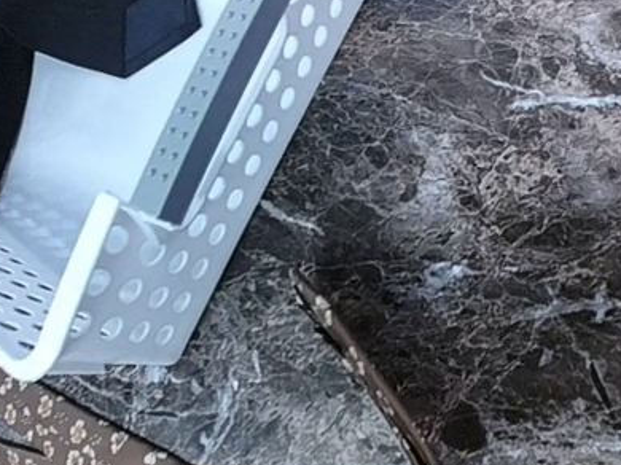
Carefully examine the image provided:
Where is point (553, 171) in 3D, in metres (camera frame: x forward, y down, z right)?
(0.182, -0.022, 0.087)

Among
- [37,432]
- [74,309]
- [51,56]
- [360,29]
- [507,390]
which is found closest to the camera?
[74,309]

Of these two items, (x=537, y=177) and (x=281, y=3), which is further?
(x=537, y=177)

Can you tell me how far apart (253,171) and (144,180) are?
6.8 centimetres

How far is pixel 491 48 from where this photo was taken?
20.2cm

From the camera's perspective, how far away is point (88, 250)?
14.5 centimetres

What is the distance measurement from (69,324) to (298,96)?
0.406 ft

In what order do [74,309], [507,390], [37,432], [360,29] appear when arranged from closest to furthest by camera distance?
[74,309] < [507,390] < [360,29] < [37,432]

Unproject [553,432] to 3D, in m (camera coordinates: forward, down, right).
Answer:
(0.162, 0.066, 0.082)

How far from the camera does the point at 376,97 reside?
0.216 meters

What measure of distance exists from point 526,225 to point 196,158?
11.4cm

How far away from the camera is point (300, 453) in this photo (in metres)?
0.194

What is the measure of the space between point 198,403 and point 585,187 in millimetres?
173

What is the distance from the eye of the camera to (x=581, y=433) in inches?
6.22

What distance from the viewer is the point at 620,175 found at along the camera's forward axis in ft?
0.564

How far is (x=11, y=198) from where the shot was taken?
292 mm

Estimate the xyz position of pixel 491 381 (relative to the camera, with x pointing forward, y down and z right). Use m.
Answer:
(0.175, 0.050, 0.062)

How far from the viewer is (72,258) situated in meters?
0.147

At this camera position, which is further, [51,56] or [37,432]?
[51,56]

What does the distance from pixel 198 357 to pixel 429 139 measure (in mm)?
129

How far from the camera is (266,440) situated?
20.1cm

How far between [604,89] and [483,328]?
0.100 meters

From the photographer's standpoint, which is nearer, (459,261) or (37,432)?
(459,261)
